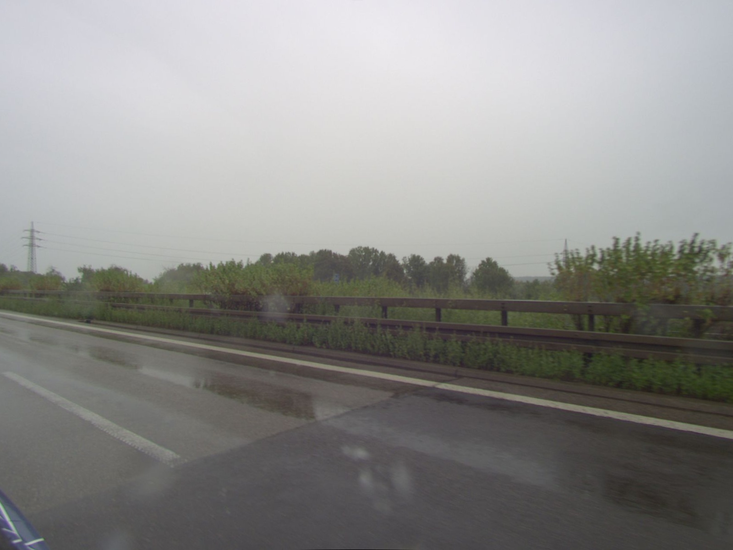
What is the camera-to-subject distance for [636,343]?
6175mm

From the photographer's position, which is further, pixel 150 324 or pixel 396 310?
pixel 150 324

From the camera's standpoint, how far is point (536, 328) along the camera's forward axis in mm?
7041

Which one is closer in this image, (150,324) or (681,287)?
(681,287)

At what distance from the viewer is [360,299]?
9.63 meters

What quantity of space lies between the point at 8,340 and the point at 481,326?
12.7m

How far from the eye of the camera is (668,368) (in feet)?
19.2

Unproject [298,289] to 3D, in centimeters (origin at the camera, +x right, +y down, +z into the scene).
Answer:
(-172, 37, 1147)

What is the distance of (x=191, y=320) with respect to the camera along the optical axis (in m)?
13.8

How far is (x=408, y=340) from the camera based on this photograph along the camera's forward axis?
9026 mm

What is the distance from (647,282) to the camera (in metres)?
6.17

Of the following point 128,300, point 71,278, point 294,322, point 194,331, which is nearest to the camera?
point 294,322

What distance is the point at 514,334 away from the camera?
7.32 meters

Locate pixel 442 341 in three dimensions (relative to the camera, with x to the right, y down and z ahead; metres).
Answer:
(1.34, 1.13, 8.03)

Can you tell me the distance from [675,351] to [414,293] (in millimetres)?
5043

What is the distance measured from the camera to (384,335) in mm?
8891

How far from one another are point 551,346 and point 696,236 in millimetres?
2329

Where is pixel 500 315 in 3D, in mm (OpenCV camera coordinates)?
(2389, 700, 8219)

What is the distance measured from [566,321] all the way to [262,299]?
7030mm

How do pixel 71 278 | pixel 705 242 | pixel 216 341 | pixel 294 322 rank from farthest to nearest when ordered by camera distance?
pixel 71 278 > pixel 216 341 > pixel 294 322 > pixel 705 242

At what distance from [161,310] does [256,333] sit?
5058 mm

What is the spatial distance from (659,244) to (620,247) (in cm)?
47

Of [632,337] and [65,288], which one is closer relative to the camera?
[632,337]
